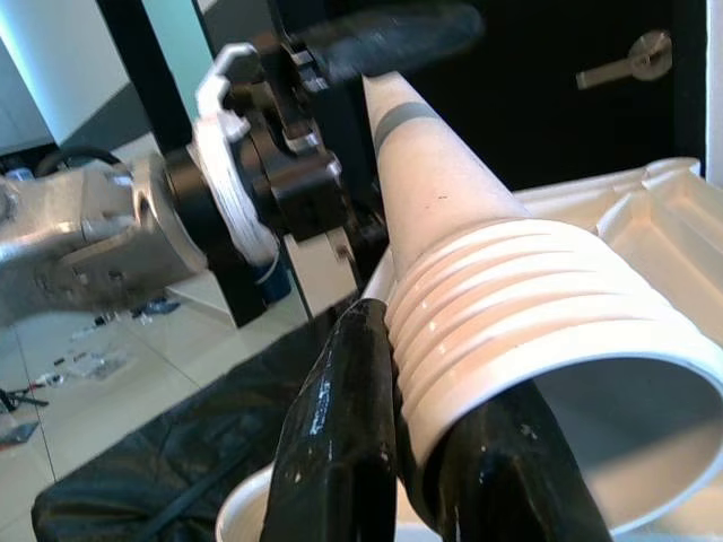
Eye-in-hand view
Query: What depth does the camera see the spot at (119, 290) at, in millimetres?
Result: 184 mm
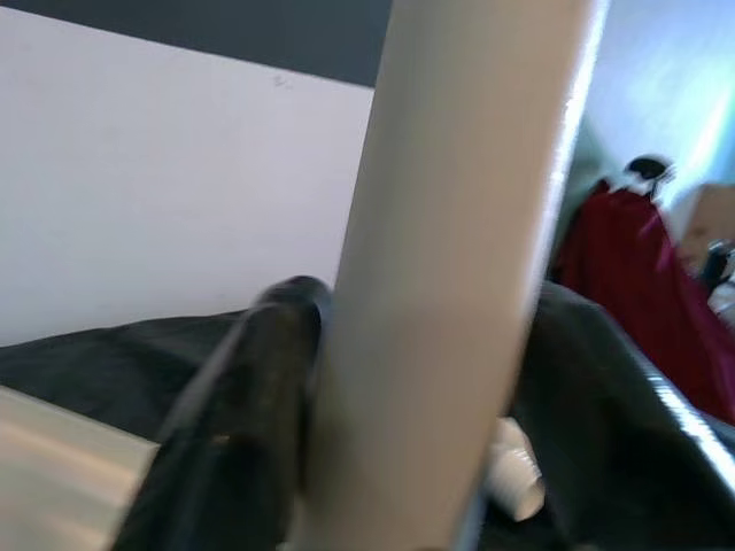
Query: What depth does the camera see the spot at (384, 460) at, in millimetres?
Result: 68 mm
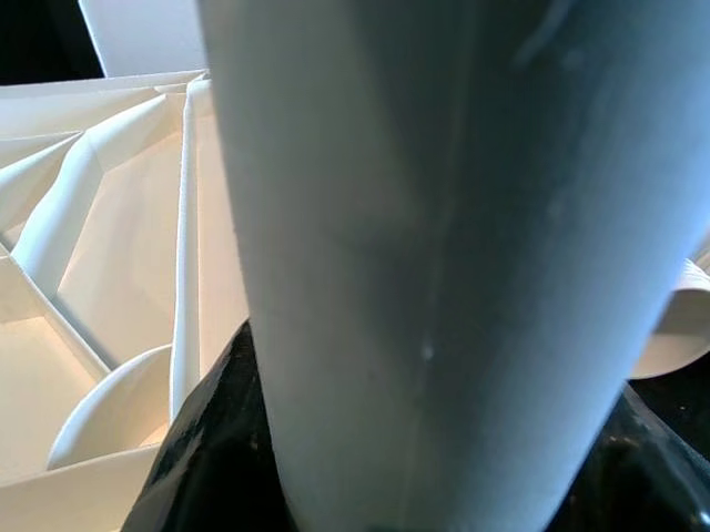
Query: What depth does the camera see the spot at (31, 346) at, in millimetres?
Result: 161 mm
